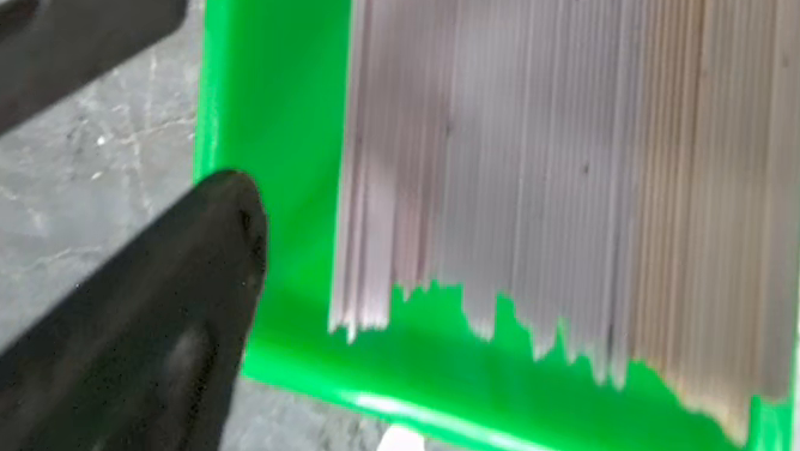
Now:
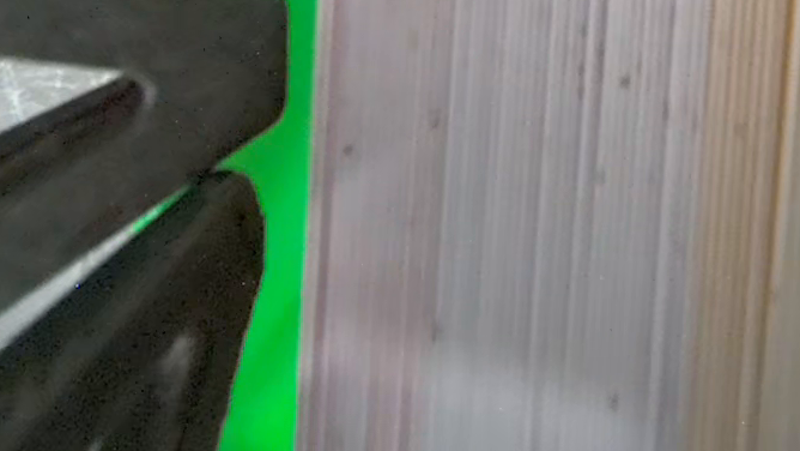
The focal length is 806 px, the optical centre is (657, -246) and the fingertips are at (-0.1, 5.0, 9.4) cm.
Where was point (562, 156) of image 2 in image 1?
out of view
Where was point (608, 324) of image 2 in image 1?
[581, 106]
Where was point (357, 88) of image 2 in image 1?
out of view
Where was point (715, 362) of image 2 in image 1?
[661, 125]
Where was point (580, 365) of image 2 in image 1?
[560, 141]
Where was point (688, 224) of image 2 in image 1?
[640, 26]
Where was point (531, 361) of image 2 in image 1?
[522, 141]
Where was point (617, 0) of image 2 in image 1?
out of view
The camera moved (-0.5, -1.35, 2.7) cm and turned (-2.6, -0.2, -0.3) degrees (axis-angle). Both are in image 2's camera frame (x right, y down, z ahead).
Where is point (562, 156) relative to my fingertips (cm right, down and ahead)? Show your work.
Same point in image 1: out of view, so can't triangulate
Depth by eye ~ 7.8 cm
Right of the camera ~ -0.9 cm
Down from the camera ~ 3.6 cm
Offset = (right, down, depth) - fingertips = (-0.9, 3.6, 7.8) - (-0.1, 5.0, 9.4) = (-0.8, -1.4, -1.6) cm
Between the fingers? no
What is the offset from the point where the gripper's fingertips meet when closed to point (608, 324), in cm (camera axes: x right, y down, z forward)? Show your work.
Same point in image 1: (581, 106)
Lens distortion: small
Corrected for the turn = (581, 106) rotated by (2.6, 0.2, 0.3) degrees = (583, 63)
Disparity in y = 63 - 324 = -261 px
Pixels from centre = 63 - (-246) = 309 px
Depth = (focal length * move down - pixels from centre * move ahead) / disparity = (806 * (-1.35) - 309 * 2.7) / (-261) = (-1088.1 - 834.3) / (-261) = -1922.4 / (-261) = 7.4 cm
Right of the camera ~ -0.4 cm
Down from the camera ~ 4.9 cm
Offset = (right, down, depth) - fingertips = (-0.4, 4.9, 7.4) - (-0.1, 5.0, 9.4) = (-0.3, -0.1, -2.0) cm
Between the fingers? maybe
